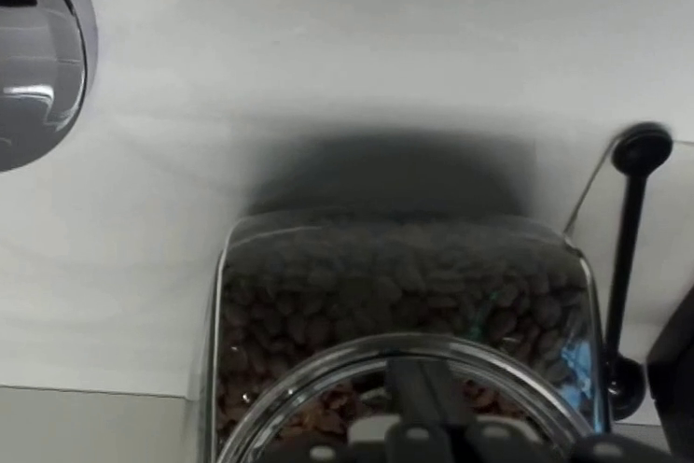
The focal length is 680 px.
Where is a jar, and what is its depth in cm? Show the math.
Position in the image: (351, 289)
Endpoints: (208, 350), (596, 313)
Size in the image = √((596 - 208)² + (350 - 313)²) = 390 px
True size ≈ 12.7 cm
Depth = focal length × true size / size in the image = 680 × 12.7 / 390 = 22.1 cm
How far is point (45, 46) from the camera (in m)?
0.236
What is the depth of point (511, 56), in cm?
23.8
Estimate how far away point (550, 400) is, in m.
0.190
